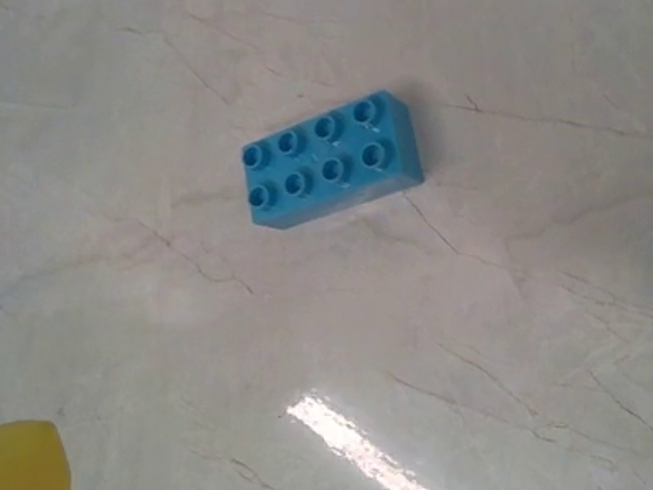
Q1. I'd like the distance from the camera to the brick at (333, 160). Report lengths in centimetres.
A1. 22.4

Q2. What's nearer the camera in this picture, pixel (441, 86) or pixel (583, 258)?
A2. pixel (583, 258)

Q3. Which of these two is further from the camera: pixel (609, 165), pixel (449, 60)?
A3. pixel (449, 60)

Q4. Which lies at the greater depth: pixel (550, 96) or pixel (347, 321)?
A4. pixel (347, 321)

Q5. Less than 10 cm between the lens and pixel (504, 254)? Return a boolean.
A5. false

